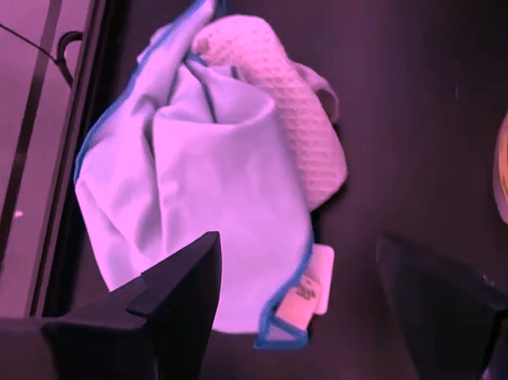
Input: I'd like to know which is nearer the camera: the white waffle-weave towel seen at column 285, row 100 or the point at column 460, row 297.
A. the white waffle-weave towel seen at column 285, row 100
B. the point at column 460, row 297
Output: B
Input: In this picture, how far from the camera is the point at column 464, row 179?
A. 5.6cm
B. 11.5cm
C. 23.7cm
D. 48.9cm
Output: C
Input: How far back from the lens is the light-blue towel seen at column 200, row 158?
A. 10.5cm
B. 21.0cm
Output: B
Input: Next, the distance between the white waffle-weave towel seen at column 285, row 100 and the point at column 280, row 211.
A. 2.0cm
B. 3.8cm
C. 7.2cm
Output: C
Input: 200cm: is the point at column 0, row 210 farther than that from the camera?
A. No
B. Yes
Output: A
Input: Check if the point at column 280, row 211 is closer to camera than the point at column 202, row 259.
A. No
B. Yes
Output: A
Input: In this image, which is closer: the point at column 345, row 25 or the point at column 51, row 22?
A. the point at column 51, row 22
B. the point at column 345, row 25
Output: B
